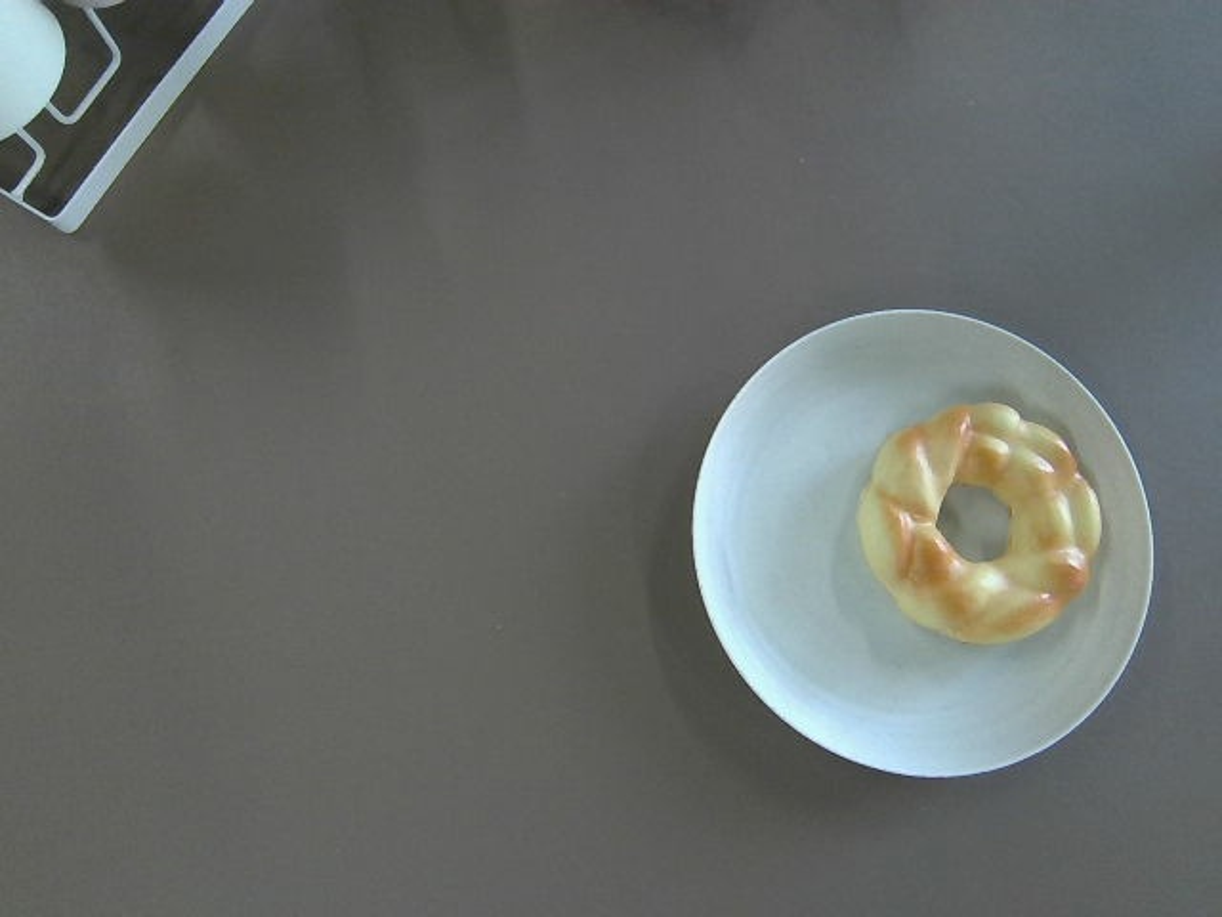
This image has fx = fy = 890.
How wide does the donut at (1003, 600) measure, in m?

Approx. 0.104 metres.

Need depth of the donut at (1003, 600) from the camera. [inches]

Approx. 14.8 inches.

